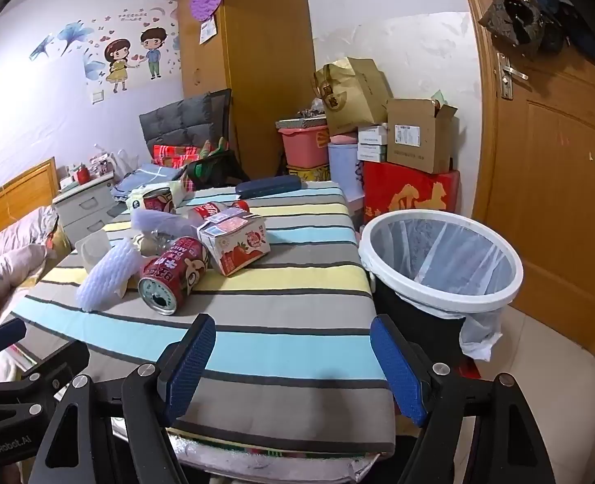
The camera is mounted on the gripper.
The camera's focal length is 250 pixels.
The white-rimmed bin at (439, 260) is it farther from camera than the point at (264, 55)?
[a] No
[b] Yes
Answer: [a]
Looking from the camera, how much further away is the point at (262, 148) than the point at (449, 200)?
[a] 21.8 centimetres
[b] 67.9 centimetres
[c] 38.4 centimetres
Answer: [c]
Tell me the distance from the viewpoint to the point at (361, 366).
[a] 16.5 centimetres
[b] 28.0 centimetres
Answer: [a]
